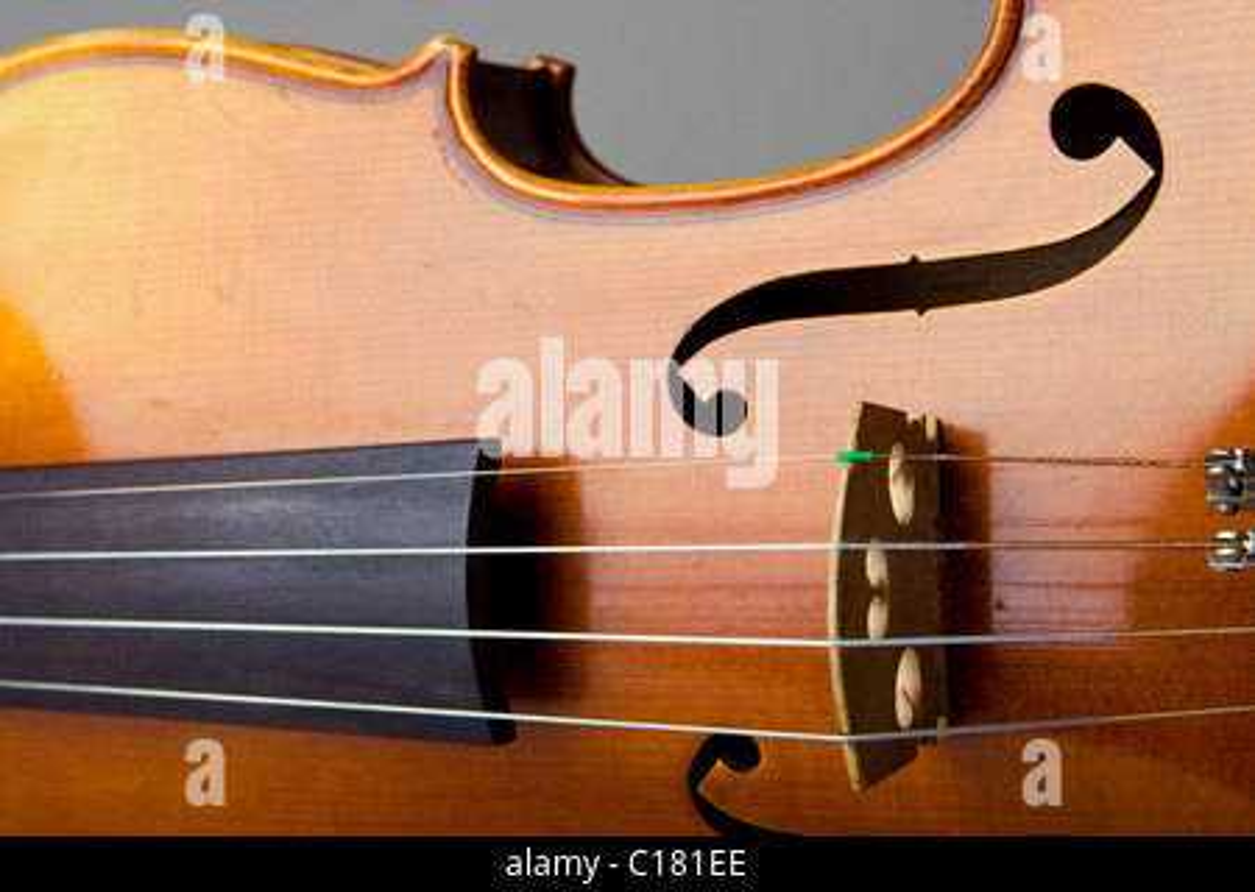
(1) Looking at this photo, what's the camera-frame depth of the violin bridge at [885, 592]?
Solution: About 27.4 centimetres.
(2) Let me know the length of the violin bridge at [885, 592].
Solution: Estimated 4.1 centimetres.
